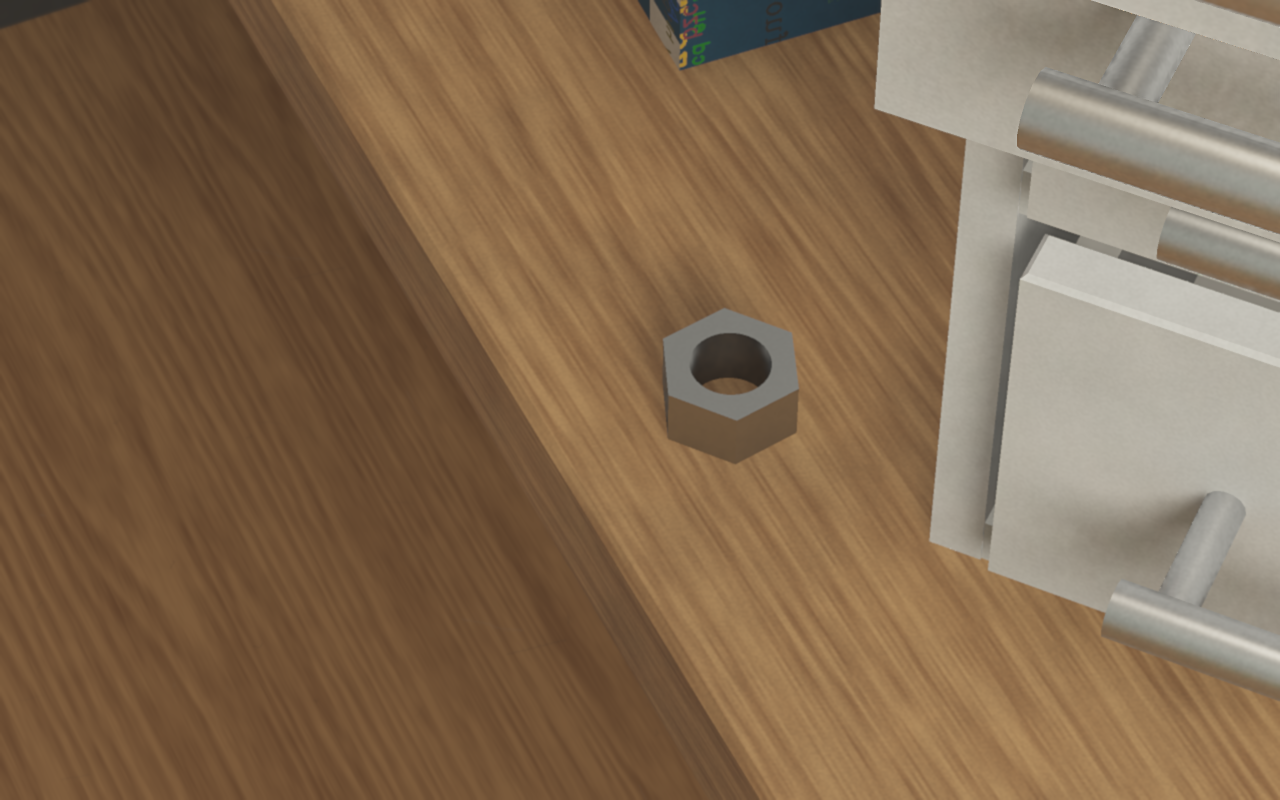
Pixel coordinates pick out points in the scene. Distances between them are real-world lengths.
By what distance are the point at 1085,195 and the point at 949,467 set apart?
0.099m

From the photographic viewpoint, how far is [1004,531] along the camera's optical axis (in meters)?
0.754

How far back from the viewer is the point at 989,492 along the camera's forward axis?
76.8cm

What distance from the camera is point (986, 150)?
2.299 ft

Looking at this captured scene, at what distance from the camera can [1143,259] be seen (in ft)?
2.461

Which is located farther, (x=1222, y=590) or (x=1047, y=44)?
(x=1222, y=590)

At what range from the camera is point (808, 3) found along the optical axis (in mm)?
869

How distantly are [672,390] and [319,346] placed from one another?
0.868m

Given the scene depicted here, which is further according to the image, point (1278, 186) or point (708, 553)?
point (708, 553)

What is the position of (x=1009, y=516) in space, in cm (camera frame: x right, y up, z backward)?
(6.9, -2.2, -75.0)

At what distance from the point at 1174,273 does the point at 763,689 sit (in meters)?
0.116

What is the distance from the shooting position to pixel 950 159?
852mm

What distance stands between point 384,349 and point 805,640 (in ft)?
2.927

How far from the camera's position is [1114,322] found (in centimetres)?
70.0

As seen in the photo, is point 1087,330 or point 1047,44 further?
point 1087,330

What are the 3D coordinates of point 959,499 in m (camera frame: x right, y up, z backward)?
(0.061, -0.019, -0.772)

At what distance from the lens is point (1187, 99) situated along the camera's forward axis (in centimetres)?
54.3

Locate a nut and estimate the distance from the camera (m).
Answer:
(730, 357), 0.807 m
